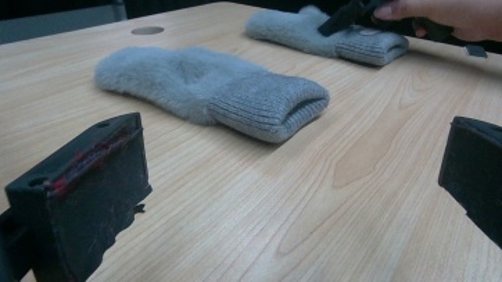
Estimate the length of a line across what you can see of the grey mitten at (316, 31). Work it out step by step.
Real size ≈ 20.7 cm
Endpoints: (255, 14), (402, 55)
Size in pixels = √((402 − 255)² + (55 − 14)²) = 153 px
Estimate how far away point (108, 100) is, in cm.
27.7
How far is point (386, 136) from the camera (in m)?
0.23
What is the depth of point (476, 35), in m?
0.33
